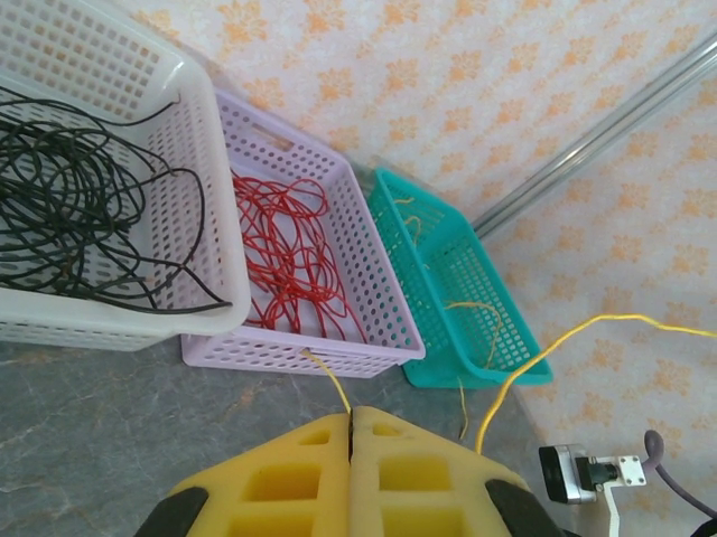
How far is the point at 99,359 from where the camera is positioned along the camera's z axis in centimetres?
32.7

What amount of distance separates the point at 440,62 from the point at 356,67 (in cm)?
12.2

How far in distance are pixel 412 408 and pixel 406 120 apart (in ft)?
1.379

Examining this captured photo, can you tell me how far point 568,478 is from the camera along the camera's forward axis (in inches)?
12.98

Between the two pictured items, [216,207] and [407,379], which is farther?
[407,379]

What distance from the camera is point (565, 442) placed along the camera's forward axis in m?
0.765

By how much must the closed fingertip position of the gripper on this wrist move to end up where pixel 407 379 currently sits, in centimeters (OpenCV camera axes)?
(7.0, 11.1, 48.8)

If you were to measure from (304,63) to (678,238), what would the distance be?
647 mm

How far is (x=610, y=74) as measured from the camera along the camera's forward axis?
2.335 feet

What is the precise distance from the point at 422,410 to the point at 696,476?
1.417 feet

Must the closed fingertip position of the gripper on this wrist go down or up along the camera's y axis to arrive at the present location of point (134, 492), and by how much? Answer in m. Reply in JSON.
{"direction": "down", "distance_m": 0.115}

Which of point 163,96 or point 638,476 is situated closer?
point 638,476

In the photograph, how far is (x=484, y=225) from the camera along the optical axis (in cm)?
93.8

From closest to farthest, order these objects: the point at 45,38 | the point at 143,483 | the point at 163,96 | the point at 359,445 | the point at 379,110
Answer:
1. the point at 359,445
2. the point at 143,483
3. the point at 45,38
4. the point at 163,96
5. the point at 379,110

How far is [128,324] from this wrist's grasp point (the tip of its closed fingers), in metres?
0.197

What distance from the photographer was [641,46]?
0.682m

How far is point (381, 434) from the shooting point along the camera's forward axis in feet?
0.260

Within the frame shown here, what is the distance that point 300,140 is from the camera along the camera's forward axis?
0.605 m

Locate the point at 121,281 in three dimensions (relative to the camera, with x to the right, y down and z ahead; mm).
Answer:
(-182, 9, 345)

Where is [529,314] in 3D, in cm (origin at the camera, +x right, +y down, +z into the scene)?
(34.5, 8.9, 85.9)

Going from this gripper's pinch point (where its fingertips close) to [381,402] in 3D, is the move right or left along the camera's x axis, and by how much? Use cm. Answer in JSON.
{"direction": "right", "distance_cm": 3.2}

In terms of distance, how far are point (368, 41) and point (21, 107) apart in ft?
1.254

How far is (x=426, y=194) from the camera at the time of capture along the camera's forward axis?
2.461 ft

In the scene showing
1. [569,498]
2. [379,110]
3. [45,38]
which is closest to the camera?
[569,498]

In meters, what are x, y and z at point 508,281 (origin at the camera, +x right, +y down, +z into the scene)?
(0.318, 0.024, 0.902)

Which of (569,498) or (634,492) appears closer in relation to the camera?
(569,498)

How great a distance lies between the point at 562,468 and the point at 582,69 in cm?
62.1
